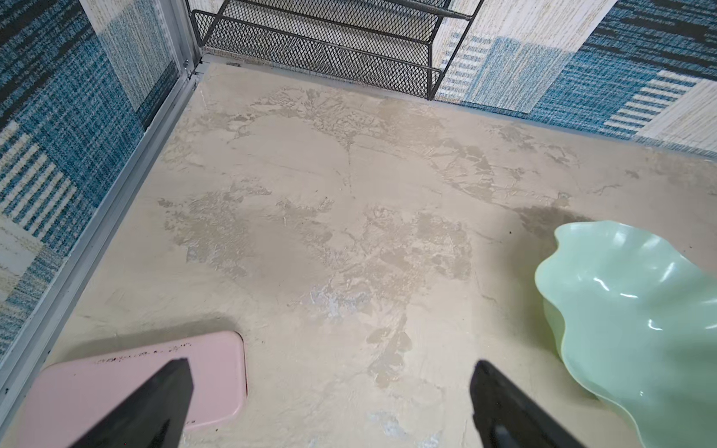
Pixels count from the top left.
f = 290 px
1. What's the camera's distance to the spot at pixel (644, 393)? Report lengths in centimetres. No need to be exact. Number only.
35
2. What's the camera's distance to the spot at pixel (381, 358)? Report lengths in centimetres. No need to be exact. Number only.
31
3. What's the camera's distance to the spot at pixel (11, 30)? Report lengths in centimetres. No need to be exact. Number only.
22
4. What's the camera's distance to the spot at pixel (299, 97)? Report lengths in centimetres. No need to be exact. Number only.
47
